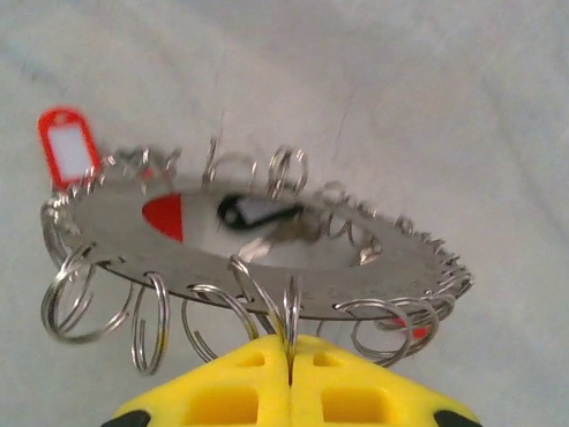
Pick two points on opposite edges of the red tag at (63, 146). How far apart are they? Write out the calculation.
Actual size ≈ 2.2 cm
Edge pixels: (45, 153), (92, 136)
Size in pixels = √((92 − 45)² + (153 − 136)²) = 50 px
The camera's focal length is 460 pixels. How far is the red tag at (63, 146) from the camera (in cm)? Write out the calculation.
Distance = focal length × actual size ÷ size in pixels = 460 × 2.2 ÷ 50 = 20.2 cm
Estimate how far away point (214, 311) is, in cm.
20.2
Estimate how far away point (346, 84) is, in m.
0.295
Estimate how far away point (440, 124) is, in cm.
30.5
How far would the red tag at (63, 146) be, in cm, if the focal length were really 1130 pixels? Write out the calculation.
Distance = focal length × actual size ÷ size in pixels = 1130 × 2.2 ÷ 50 = 49.7 cm
